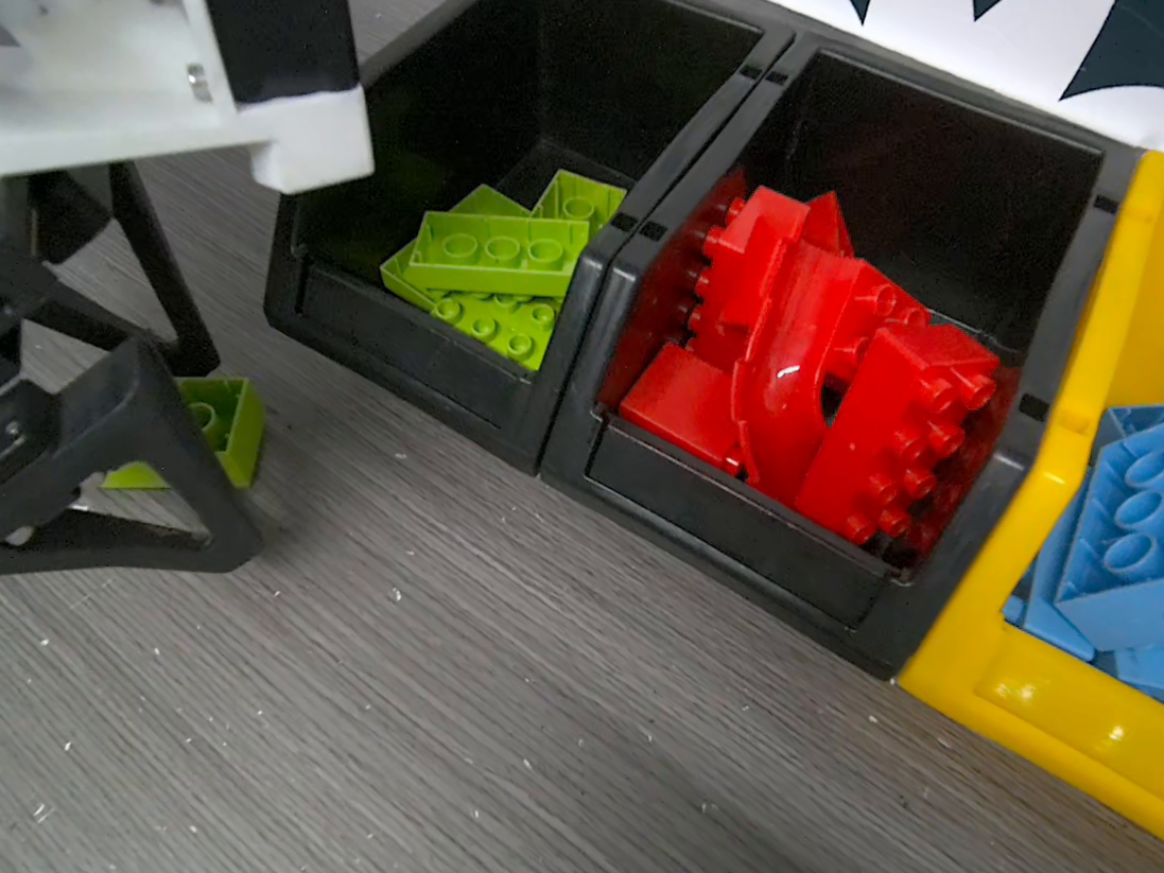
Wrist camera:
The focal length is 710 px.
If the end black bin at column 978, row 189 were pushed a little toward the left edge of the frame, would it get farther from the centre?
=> no
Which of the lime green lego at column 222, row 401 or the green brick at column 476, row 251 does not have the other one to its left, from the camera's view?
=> the lime green lego
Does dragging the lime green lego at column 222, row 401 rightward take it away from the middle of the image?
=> no
